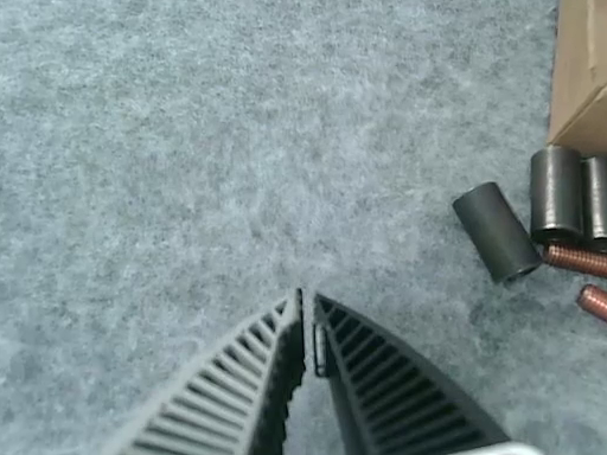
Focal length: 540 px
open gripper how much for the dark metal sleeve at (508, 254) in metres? approximately 0.016 metres
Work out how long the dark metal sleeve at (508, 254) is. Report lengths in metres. approximately 0.031 metres
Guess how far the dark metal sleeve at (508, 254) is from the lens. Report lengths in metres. approximately 0.169 metres
